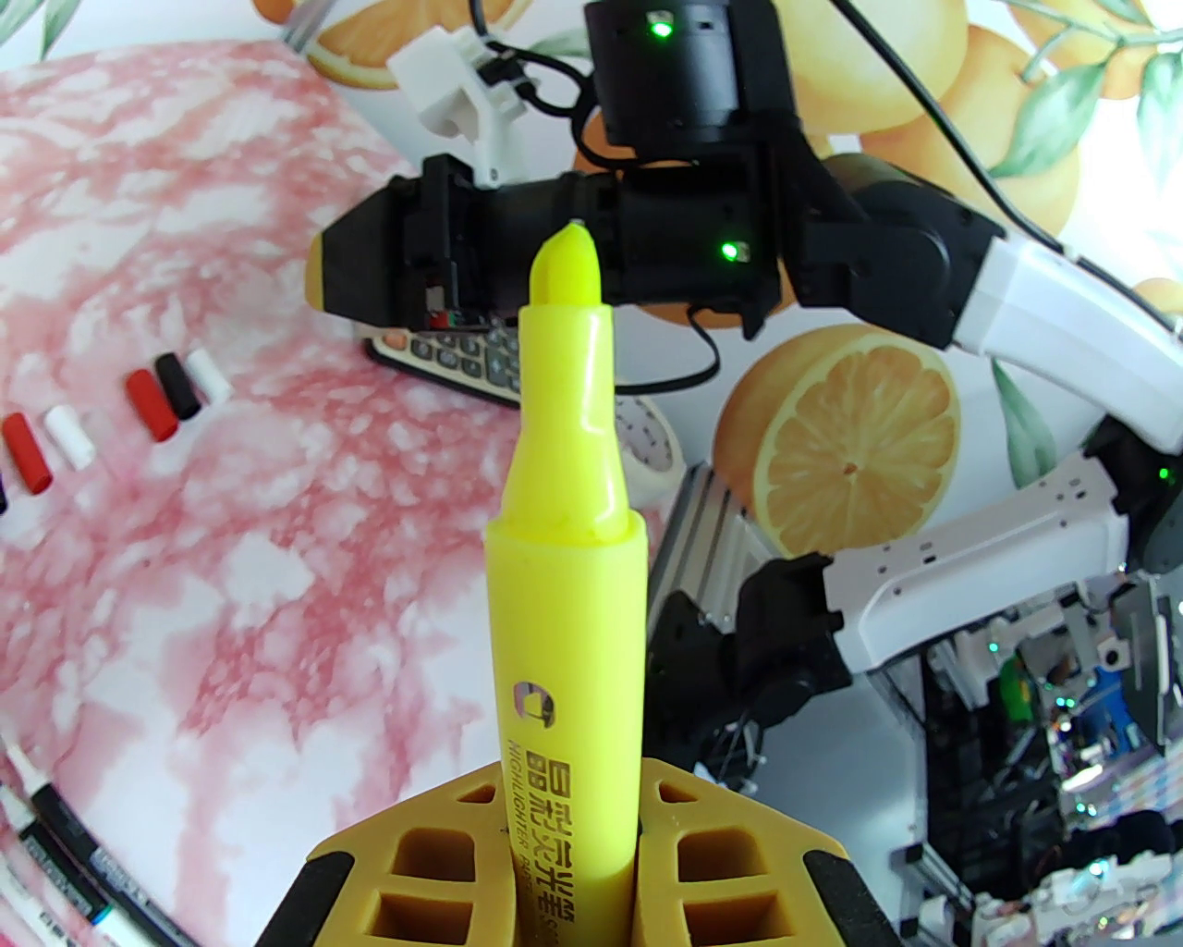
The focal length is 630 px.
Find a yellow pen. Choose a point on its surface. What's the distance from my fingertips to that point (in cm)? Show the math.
Where the fingertips would meet: pixel (540, 764), depth ≈ 9.2 cm
Yellow pen: pixel (565, 547), depth ≈ 5.2 cm
Ahead = object depth − fingertip depth = 5.2 − 9.2 = -4.0 cm
Right of the fingertips ≈ 0.4 cm
Down from the fingertips ≈ -4.0 cm
Distance = √(ahead² + right² + down²) = √((-4.0)² + 0.4² + (-4.0)²) = 5.7 cm
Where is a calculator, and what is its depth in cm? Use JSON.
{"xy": [474, 362], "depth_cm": 44.8}
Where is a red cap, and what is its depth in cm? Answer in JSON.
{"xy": [153, 409], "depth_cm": 25.2}
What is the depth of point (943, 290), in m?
0.182
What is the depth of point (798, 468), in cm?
65.2
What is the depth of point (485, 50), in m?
0.227
